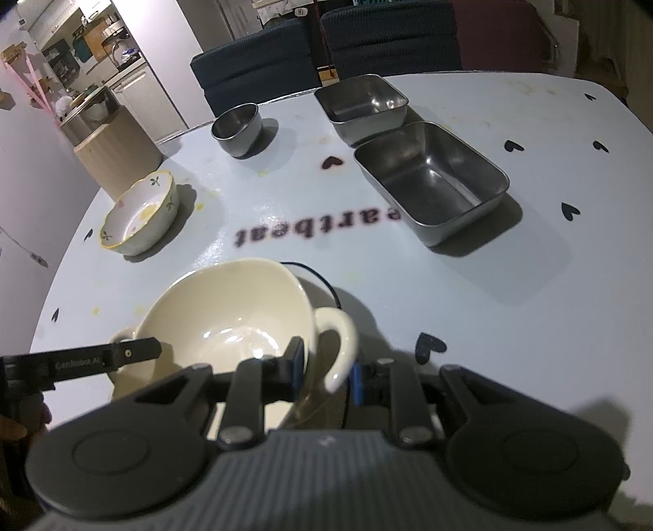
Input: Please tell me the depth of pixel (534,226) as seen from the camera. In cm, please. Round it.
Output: Roughly 23 centimetres.
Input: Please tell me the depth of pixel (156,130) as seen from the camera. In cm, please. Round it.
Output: Roughly 217 centimetres.
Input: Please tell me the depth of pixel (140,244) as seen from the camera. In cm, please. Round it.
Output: Roughly 34 centimetres.
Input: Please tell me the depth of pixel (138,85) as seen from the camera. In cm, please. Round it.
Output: Roughly 175 centimetres.
